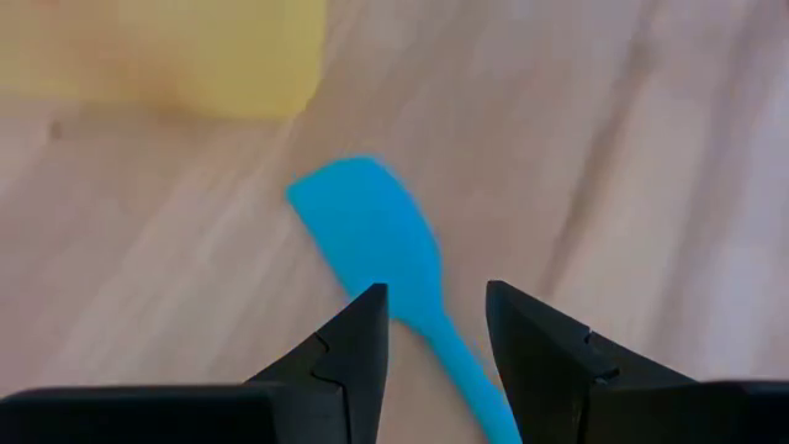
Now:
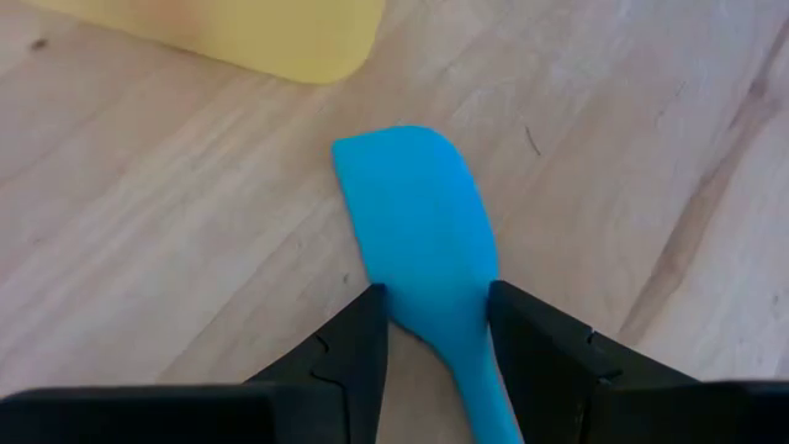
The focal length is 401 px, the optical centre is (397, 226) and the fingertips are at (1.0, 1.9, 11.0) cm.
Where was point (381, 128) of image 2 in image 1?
[329, 163]
